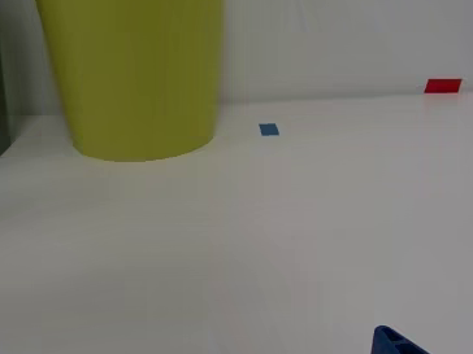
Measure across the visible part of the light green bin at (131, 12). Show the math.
True size ≈ 17.0 cm
Edge pixels: (43, 26), (222, 23)
Apparent size = sqrt((222 - 43)^2 + (26 - 23)^2) = 179 px
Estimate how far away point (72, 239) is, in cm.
37.6
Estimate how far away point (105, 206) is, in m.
0.421
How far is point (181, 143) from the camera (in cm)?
50.8
